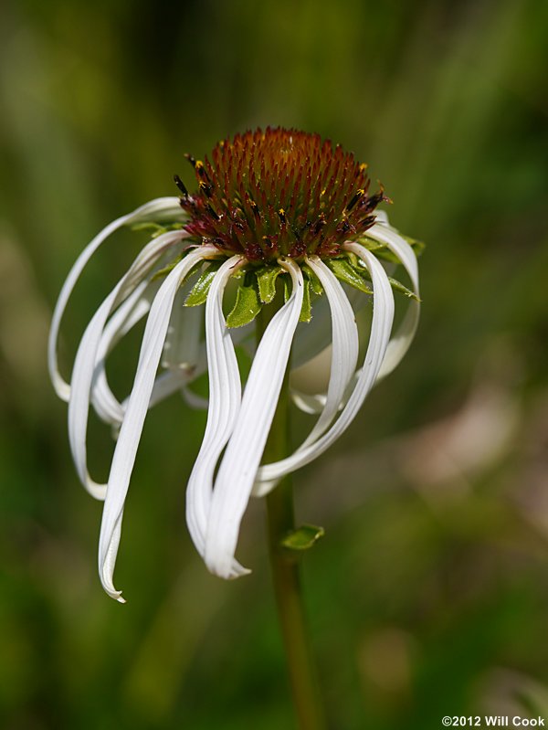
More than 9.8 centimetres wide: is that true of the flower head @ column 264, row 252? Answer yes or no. No.
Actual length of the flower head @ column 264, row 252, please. About 6.2 centimetres.
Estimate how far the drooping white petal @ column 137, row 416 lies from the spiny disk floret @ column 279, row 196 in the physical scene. About 3.8 centimetres.
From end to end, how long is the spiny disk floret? About 2.7 centimetres.
